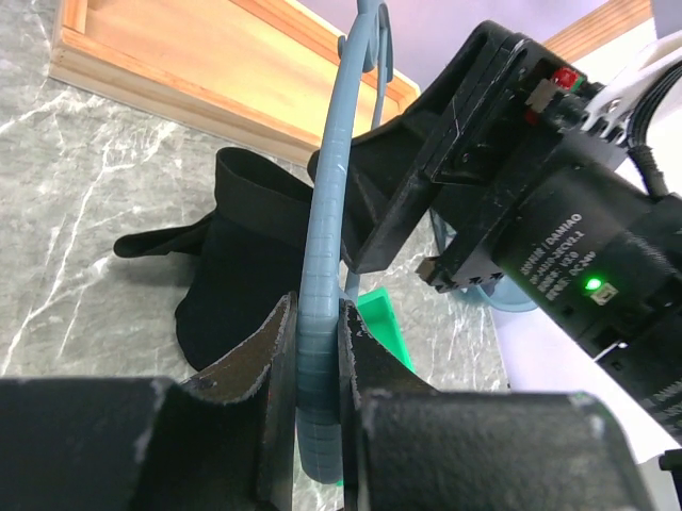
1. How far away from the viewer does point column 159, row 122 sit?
The camera is 44.2 centimetres from point column 159, row 122.
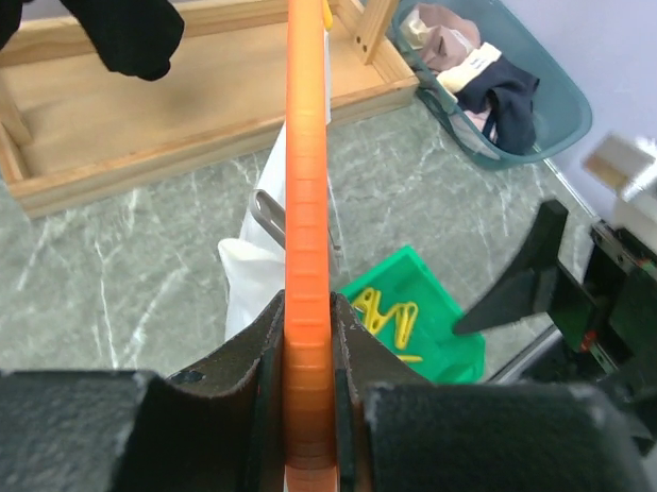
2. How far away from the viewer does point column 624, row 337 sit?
The camera is 24.6 centimetres from point column 624, row 337.
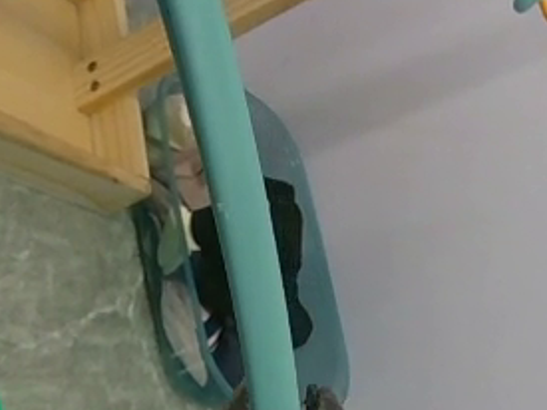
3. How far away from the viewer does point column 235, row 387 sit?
The camera is 73.8 centimetres from point column 235, row 387.
